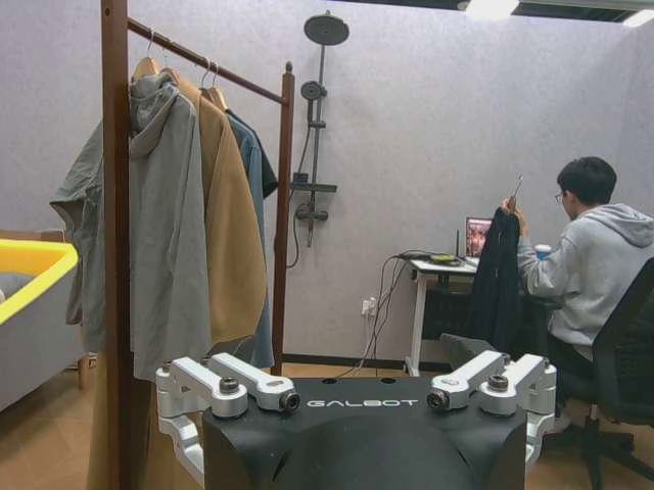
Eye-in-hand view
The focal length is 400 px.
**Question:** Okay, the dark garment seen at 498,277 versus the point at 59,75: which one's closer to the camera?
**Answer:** The dark garment seen at 498,277

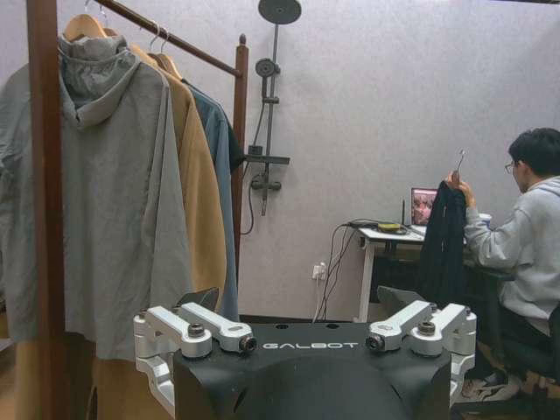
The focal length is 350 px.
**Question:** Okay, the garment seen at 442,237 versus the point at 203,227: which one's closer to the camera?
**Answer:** The point at 203,227

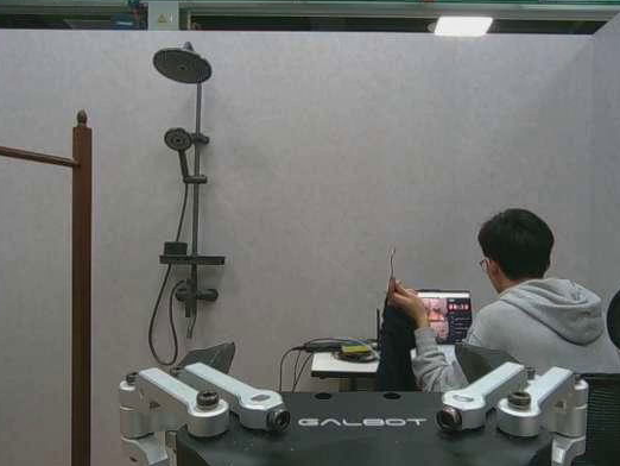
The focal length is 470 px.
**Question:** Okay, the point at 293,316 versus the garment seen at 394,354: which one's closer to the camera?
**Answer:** The garment seen at 394,354

